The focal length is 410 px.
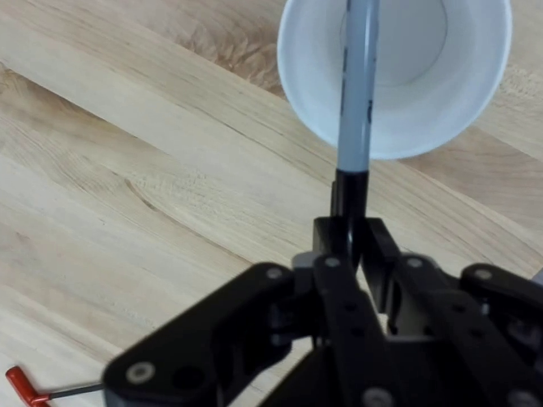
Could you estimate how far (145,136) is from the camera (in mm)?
342

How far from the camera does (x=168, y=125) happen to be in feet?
1.087

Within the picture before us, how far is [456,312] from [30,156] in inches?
15.69

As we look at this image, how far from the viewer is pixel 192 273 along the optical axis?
0.393m

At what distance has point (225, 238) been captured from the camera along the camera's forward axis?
0.365m

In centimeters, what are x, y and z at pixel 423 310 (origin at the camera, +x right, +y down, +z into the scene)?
(3.8, 2.7, 10.3)

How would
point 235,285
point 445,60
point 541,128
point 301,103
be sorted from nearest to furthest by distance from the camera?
point 235,285 < point 301,103 < point 445,60 < point 541,128

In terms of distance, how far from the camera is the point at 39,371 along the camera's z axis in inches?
21.25

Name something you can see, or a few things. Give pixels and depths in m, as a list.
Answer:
- paper coffee cup [438,121]: 0.181 m
- marker [358,102]: 0.150 m

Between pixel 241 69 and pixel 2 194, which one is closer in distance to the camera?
pixel 241 69

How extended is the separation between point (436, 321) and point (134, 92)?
296mm

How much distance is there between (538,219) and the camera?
28.1cm

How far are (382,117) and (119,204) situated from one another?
0.260 metres

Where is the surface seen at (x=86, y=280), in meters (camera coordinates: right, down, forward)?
(-0.195, 0.081, 0.439)

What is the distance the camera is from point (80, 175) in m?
0.379

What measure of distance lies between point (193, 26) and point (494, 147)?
0.721 ft

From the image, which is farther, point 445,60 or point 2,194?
point 2,194

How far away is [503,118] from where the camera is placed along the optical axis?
0.261 meters
